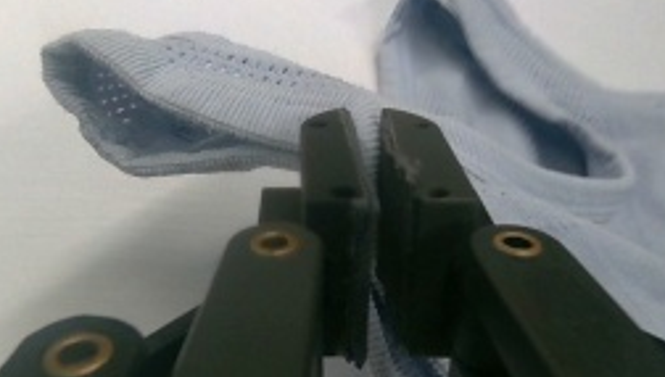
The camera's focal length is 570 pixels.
Not the pixel distance, the real one: how far is the spot at (120, 230) from the spot at (259, 101)?
(a) 3.2 inches
(b) 1.7 inches
(c) 6.2 inches
(d) 11.7 inches
a
Let me know the depth of the spot at (120, 230).
(a) 7.2 inches
(b) 4.7 inches
a
Checking: how far is the spot at (199, 357) from my camera right now?
(a) 1.6 inches
(b) 3.4 inches
(c) 2.3 inches
c
How far back is the spot at (663, 51) relative to the spot at (215, 312), as seen by the camera?
(a) 10.7 inches
(b) 6.8 inches
(c) 2.7 inches
(d) 4.3 inches
a
What's the distance to the spot at (259, 101) from the camera position?
(a) 5.0 inches
(b) 2.7 inches
a
Which would the camera see as farther away: the spot at (207, 151) or the spot at (618, 357)?
(a) the spot at (207, 151)
(b) the spot at (618, 357)
a
